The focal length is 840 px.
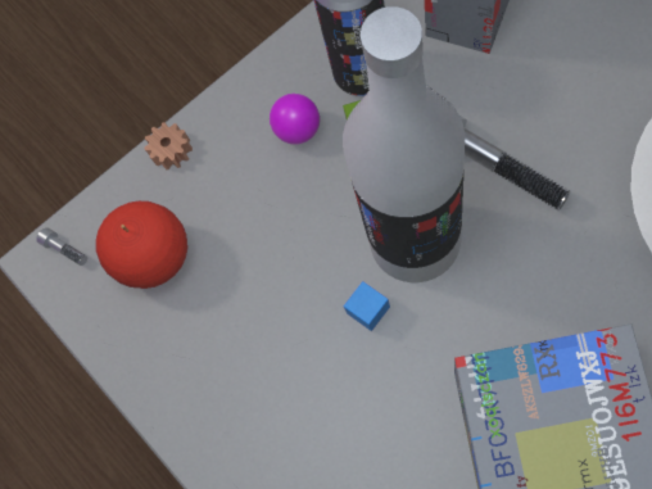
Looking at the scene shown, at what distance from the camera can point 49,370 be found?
5.616 feet

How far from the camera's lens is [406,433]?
0.641 m

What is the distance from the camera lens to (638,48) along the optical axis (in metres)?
0.721

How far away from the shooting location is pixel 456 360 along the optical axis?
0.592 m

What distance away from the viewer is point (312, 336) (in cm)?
67.7

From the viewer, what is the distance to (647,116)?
0.699 metres

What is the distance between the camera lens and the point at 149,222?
66.1 centimetres

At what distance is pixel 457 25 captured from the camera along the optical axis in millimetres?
716

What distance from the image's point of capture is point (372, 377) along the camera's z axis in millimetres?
659
